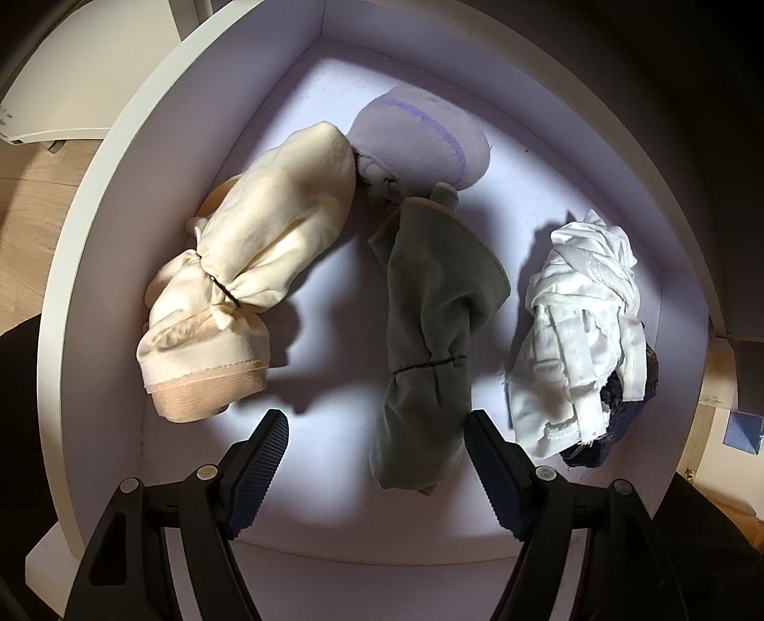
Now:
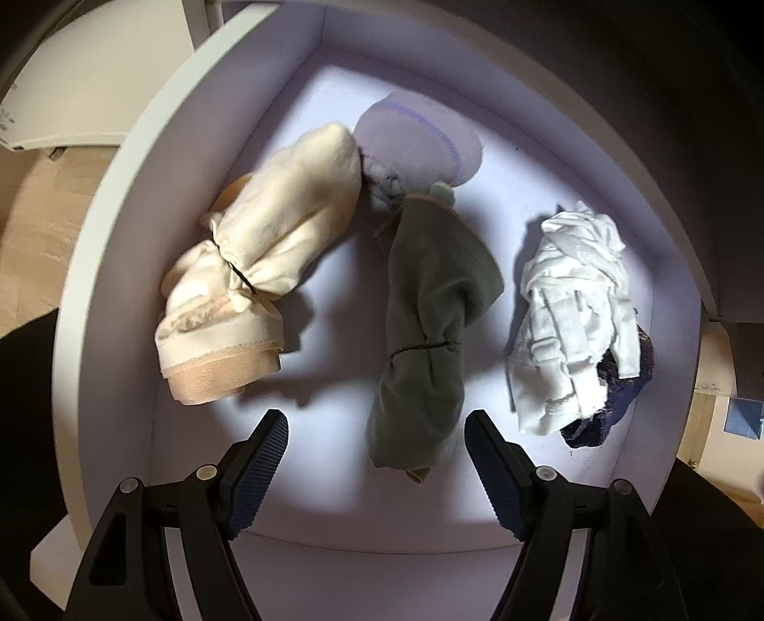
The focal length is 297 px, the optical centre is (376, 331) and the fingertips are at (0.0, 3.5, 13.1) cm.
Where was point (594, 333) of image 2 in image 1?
[600, 356]
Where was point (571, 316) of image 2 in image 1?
[577, 338]
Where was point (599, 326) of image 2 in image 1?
[606, 349]
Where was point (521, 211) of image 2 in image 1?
[529, 218]
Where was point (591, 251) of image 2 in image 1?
[603, 267]
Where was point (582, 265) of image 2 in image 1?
[592, 282]
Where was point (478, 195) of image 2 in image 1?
[484, 199]
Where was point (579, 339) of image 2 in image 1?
[584, 363]
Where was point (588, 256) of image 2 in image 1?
[599, 273]
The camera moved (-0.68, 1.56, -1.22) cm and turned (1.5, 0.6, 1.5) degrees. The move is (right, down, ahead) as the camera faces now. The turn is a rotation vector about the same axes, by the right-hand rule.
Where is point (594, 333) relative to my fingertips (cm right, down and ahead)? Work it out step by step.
In image 1: (600, 356)
Lens distortion: too large to triangulate
Estimated depth ≈ 17.5 cm
Right of the camera ≈ 16.1 cm
Down from the camera ≈ 0.1 cm
From the fingertips = (right, down, depth) - fingertips = (16.1, 0.1, 17.5) - (0.0, 3.5, 13.1) = (16.1, -3.4, 4.4) cm
Between the fingers? no
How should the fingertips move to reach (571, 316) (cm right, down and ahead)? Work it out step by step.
In image 1: (577, 338)
Lens distortion: too large to triangulate
Estimated depth ≈ 17.2 cm
Right of the camera ≈ 13.5 cm
Down from the camera ≈ -1.0 cm
From the fingertips = (right, down, depth) - fingertips = (13.5, -1.0, 17.2) - (0.0, 3.5, 13.1) = (13.5, -4.5, 4.1) cm
Between the fingers? no
